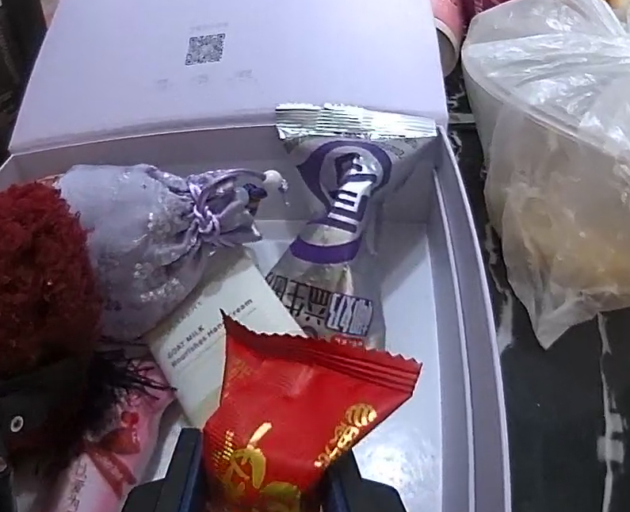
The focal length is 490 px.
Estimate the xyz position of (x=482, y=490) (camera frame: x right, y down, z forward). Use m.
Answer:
(0.043, 0.057, 0.107)

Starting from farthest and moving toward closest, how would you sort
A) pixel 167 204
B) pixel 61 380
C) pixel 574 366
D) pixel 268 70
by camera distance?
pixel 268 70 → pixel 574 366 → pixel 167 204 → pixel 61 380

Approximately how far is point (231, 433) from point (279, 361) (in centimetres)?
2.2

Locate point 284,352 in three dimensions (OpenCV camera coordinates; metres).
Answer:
(-0.007, 0.023, 0.114)

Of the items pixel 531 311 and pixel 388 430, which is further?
pixel 531 311

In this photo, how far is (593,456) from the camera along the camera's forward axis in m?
0.149

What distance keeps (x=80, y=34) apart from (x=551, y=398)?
0.984 feet

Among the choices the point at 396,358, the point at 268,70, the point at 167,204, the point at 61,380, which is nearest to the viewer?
the point at 396,358

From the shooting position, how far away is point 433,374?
0.176 m

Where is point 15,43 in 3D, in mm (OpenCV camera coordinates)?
(-192, -149, 259)

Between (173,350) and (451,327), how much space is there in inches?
3.91

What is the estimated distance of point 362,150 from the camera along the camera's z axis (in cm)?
18.0

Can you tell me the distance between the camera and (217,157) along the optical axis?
220mm

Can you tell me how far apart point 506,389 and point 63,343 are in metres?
0.157

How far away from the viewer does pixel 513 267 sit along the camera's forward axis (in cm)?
19.6

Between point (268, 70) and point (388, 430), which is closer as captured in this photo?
point (388, 430)

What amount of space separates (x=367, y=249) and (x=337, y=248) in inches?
0.53

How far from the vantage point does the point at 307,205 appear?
0.228 m

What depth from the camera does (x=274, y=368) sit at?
0.112m

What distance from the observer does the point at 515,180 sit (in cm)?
18.0

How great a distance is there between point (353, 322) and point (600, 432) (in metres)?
0.106

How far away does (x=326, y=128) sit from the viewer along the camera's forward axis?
196mm
